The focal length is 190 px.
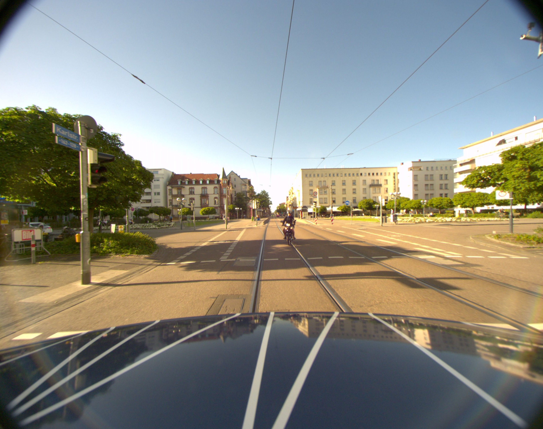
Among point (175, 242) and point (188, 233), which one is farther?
point (188, 233)

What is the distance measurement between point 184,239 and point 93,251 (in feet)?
22.5

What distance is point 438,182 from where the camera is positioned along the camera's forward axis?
6455 cm

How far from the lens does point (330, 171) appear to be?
2841 inches

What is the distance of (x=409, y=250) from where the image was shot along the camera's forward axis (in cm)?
808

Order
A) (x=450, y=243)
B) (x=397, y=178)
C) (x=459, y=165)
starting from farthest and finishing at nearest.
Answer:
(x=397, y=178)
(x=459, y=165)
(x=450, y=243)

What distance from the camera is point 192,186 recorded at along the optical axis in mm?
73217

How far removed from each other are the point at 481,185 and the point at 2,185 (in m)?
21.9

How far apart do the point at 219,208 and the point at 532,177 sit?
7232 centimetres

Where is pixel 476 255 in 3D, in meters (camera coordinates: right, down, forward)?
(7.60, 1.43, 7.10)

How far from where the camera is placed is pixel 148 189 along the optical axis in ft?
36.6

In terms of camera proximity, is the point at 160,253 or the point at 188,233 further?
the point at 188,233

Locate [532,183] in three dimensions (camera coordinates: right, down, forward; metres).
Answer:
(11.94, -1.53, 8.78)

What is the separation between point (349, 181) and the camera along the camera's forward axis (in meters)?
72.2

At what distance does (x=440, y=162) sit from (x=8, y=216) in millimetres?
91195

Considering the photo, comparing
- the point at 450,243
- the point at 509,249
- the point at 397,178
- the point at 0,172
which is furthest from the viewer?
the point at 397,178

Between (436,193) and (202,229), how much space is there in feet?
252

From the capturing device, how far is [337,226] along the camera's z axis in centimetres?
2238

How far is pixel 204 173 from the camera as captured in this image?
3040 inches

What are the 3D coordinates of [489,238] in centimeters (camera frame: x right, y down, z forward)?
(1175, 115, 1032)

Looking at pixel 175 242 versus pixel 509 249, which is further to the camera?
pixel 175 242

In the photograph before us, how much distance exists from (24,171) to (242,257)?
7.77 metres

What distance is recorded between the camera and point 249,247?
32.0ft
